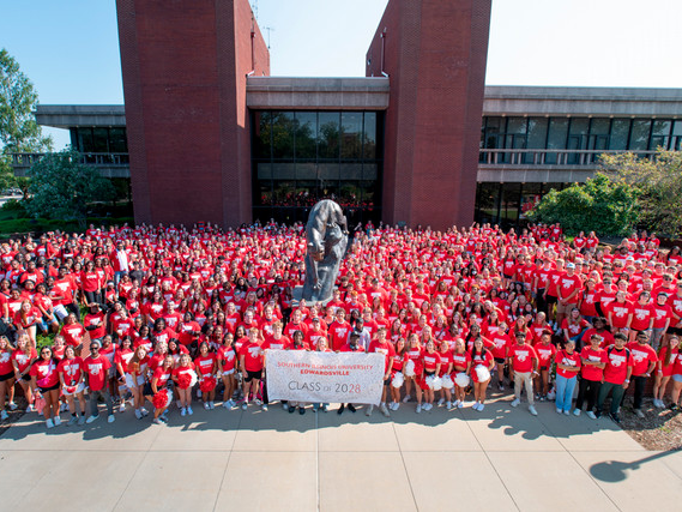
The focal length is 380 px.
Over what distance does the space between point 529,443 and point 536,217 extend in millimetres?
19720

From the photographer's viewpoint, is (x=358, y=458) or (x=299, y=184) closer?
(x=358, y=458)

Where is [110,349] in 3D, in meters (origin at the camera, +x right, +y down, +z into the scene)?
(-4.17, 1.69, 6.64)

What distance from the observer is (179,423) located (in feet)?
21.5

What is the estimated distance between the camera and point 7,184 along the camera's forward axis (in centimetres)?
4434

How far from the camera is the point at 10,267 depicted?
9845mm

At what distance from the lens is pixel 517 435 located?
6.59 meters

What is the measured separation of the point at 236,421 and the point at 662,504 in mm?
6221

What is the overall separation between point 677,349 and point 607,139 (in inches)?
927

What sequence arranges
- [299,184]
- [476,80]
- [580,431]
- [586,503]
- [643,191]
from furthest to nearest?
[299,184]
[476,80]
[643,191]
[580,431]
[586,503]

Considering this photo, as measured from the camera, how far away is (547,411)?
7323 mm

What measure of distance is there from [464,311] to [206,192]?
1707 cm

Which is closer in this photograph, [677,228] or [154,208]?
[677,228]

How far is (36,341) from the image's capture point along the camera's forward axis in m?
8.57

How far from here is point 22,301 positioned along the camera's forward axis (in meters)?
7.72

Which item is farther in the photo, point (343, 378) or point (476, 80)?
point (476, 80)

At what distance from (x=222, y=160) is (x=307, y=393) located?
17.0 m

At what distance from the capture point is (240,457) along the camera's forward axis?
5.80m

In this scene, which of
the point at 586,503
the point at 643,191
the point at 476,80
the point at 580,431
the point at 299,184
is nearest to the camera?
the point at 586,503

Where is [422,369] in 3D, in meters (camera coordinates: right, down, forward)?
(1.49, 2.12, 7.23)

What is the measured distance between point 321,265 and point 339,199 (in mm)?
15487

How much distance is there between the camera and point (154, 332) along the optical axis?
7.37 metres

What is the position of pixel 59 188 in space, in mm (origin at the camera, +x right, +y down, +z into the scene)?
(-15765, -3744, 20325)
